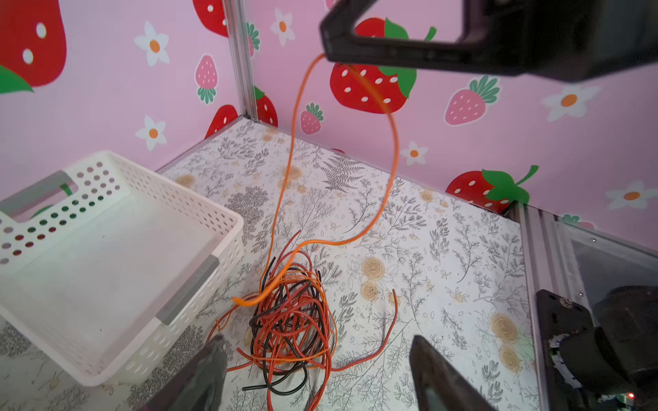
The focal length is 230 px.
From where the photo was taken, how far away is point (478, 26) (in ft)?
0.276

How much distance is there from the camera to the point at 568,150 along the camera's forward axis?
0.413 metres

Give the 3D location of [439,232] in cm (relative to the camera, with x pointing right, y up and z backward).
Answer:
(23.2, -3.1, -44.1)

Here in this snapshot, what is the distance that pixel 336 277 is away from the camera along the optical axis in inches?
14.47

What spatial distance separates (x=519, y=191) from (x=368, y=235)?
0.361 m

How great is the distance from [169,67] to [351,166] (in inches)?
16.54

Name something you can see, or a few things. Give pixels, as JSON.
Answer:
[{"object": "cables", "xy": [288, 320]}]

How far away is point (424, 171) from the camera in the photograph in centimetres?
56.5

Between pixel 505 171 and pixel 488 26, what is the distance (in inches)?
20.60

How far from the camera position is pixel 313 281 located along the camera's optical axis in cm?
31.9

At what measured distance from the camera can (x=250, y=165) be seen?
518 mm

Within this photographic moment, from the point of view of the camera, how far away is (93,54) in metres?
0.354

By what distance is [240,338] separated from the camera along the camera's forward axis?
304 mm

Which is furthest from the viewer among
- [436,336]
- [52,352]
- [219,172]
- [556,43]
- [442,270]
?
[219,172]

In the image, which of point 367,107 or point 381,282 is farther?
point 367,107

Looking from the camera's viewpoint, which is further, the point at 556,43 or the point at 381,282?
the point at 381,282

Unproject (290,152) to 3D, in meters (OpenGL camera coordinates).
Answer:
(-0.068, 0.136, -0.537)

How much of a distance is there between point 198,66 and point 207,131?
0.138 metres
